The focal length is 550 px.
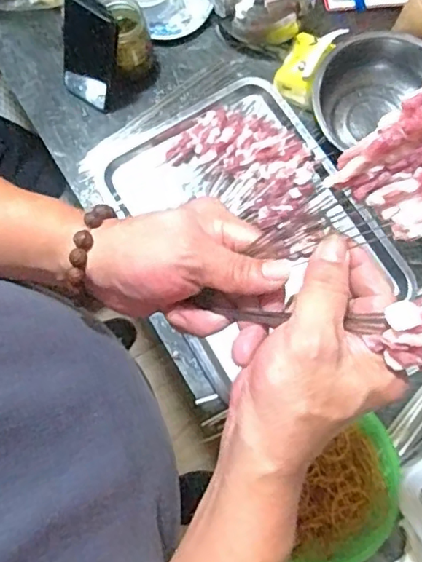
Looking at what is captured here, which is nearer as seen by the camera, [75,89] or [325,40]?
[325,40]

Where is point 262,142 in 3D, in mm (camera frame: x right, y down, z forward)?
(64, -177, 674)

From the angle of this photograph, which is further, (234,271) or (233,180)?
(233,180)

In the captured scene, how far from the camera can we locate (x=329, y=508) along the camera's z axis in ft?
2.025

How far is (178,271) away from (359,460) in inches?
16.24

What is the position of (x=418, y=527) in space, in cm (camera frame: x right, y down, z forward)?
(19.5, 22.9, 55.4)

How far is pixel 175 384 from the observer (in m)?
0.670

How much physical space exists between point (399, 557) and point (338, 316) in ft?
1.507

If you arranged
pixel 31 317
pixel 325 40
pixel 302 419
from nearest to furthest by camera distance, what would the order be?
1. pixel 302 419
2. pixel 31 317
3. pixel 325 40

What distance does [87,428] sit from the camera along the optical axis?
330mm

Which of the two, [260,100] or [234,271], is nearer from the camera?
[234,271]

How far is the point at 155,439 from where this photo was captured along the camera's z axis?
0.400 meters

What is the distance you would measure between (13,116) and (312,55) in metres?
0.663

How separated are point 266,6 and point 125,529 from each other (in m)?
0.623

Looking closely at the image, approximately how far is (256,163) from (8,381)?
462 millimetres

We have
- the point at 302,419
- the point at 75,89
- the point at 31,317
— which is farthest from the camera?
the point at 75,89

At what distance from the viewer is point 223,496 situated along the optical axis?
325mm

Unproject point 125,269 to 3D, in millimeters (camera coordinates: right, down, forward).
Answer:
(-54, -8, 345)

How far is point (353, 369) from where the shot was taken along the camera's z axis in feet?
0.997

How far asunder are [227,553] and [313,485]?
0.337 meters

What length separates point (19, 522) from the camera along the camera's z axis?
0.251 meters

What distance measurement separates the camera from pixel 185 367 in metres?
0.682

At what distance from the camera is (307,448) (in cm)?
30.8
